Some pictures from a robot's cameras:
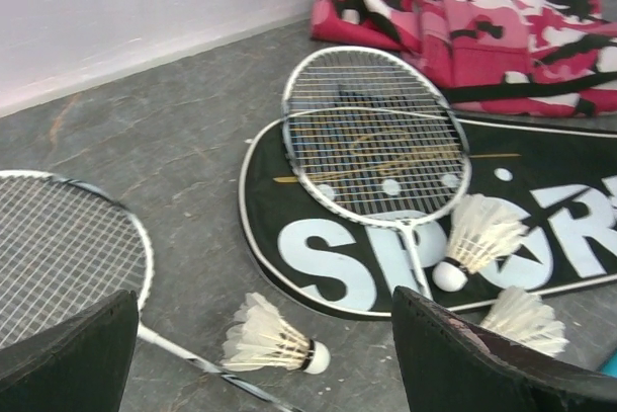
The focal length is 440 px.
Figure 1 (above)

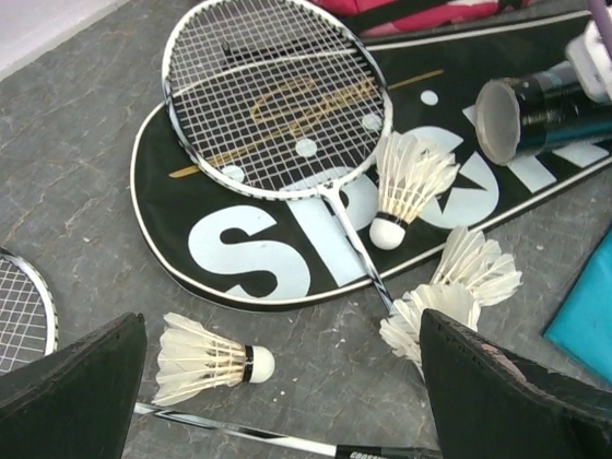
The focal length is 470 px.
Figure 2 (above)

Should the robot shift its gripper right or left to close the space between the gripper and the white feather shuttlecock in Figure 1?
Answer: right
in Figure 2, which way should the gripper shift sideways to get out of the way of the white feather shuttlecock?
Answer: left
